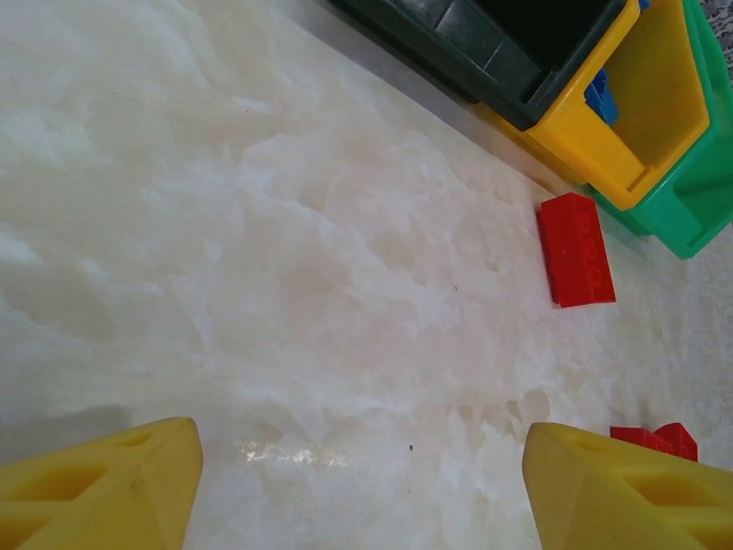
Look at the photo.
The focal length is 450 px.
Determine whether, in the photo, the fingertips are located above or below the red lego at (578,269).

below

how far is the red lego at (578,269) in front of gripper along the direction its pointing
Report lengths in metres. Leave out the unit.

0.159

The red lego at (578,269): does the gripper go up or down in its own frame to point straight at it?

down

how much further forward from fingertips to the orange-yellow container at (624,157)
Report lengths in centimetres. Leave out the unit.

20.3

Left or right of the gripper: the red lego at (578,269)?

right

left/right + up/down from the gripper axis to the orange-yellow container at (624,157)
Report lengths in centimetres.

15.6 right and 2.0 up

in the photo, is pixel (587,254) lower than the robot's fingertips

no

